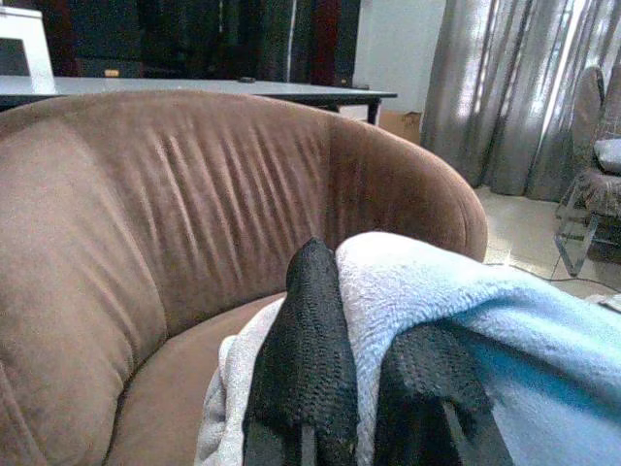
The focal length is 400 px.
Of the pair the surface at (18, 334) and the surface at (369, 256), the one farther out is the surface at (18, 334).
Of the pair the surface at (174, 387) and the surface at (201, 327), the one farther out is the surface at (201, 327).
Of the pair the surface at (30, 219) and the surface at (116, 310), the one farther out is the surface at (116, 310).
The estimated depth of the surface at (349, 339) from the camera is 0.07 metres.
In the real scene, the surface at (201, 327) and the surface at (369, 256) are separated by 0.62 metres, point to point.
distance from the surface at (18, 334) to the surface at (174, 387) is roughly 0.23 metres
